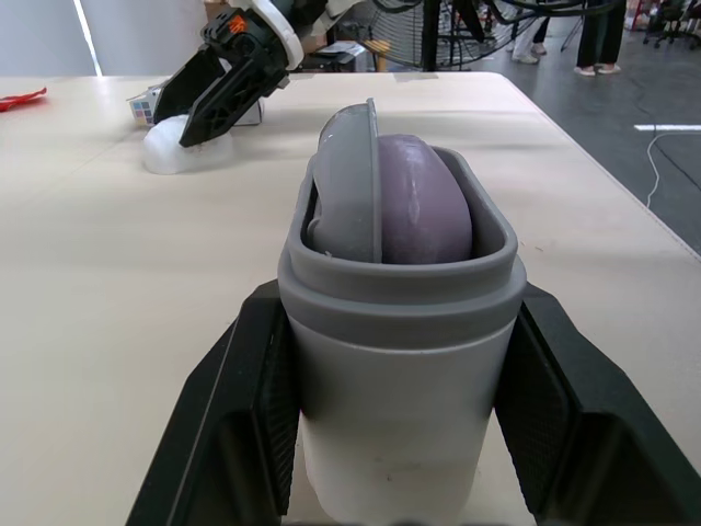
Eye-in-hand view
Going by depth from the camera, is pixel (x=324, y=265) the nearer one relative to pixel (x=231, y=71)?
[a] Yes
[b] No
Answer: [a] Yes
I want to know how far pixel (x=250, y=18) is from the camera.
[a] 0.144 metres
[b] 0.291 metres
Answer: [b] 0.291 metres
Which is at less depth: pixel (x=246, y=105) or pixel (x=255, y=110)?
[a] pixel (x=255, y=110)
[b] pixel (x=246, y=105)
Answer: [b] pixel (x=246, y=105)
How far off is pixel (x=244, y=32) from whoever took this picture?
[a] 0.178 metres
[b] 0.289 metres
[c] 0.068 metres
[d] 0.110 metres
Answer: [b] 0.289 metres
Compute the depth of pixel (x=460, y=338) in camera coordinates.
[a] 0.022 metres
[b] 0.013 metres
[c] 0.063 metres
[d] 0.037 metres
Answer: [c] 0.063 metres
Length of the straight line joining pixel (x=244, y=32) and pixel (x=250, y=18)?
Answer: 0.012 metres
Please determine how far apart pixel (x=460, y=338) and pixel (x=246, y=105) are.
[a] 0.290 metres
[b] 0.697 metres
[c] 0.450 metres
Answer: [a] 0.290 metres
